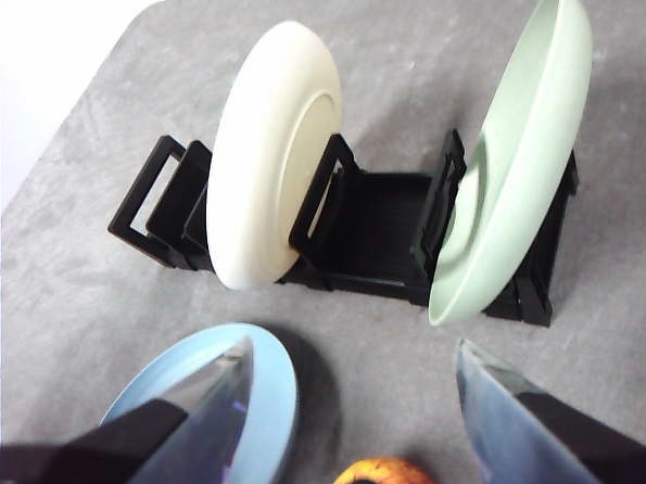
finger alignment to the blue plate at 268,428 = left by 6.8 cm, then down by 19.0 cm
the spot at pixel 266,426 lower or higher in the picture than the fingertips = lower
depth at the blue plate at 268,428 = 38.3 cm
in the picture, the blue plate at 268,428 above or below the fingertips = below
